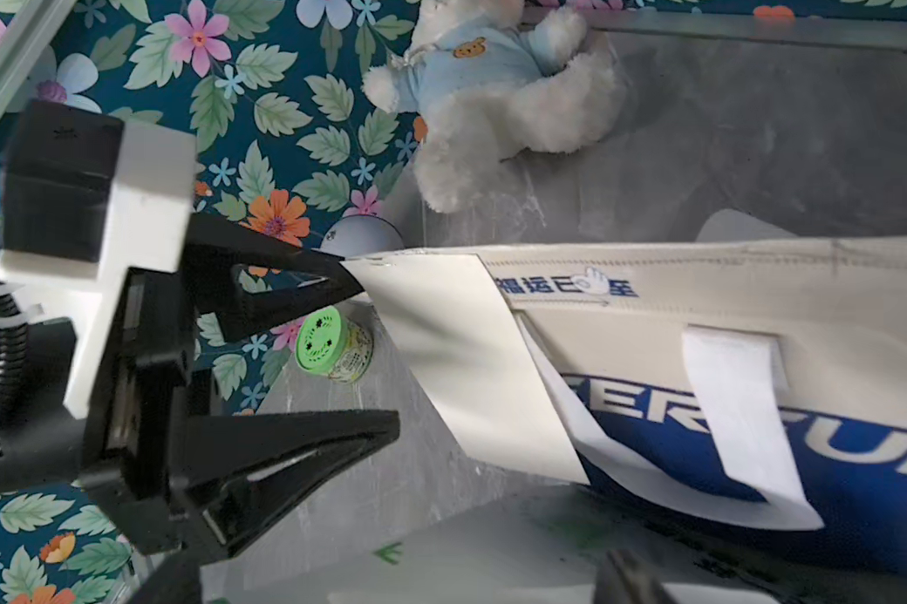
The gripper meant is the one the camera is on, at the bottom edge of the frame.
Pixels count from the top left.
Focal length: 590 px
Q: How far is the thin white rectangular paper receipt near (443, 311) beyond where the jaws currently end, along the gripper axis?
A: Approximately 0.135 m.
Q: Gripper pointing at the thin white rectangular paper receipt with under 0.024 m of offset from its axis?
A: Nope.
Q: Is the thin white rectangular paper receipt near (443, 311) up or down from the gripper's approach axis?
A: Down.
